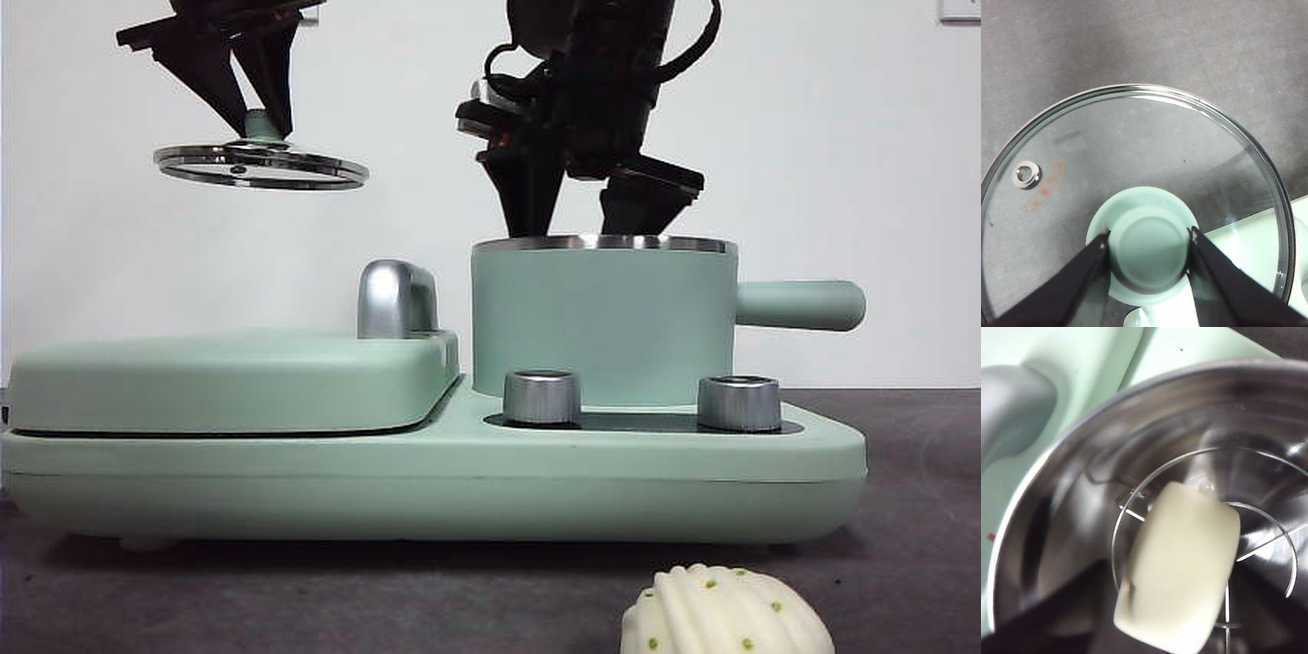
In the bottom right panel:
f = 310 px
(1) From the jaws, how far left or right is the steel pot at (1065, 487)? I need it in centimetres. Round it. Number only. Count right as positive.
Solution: -3
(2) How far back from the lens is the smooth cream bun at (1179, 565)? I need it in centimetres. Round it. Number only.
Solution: 10
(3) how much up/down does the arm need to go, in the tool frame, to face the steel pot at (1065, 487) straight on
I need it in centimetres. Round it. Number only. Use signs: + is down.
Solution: -4
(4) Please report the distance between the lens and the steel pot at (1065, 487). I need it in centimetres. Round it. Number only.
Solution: 10
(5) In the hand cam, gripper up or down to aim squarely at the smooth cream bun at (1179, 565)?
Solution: up
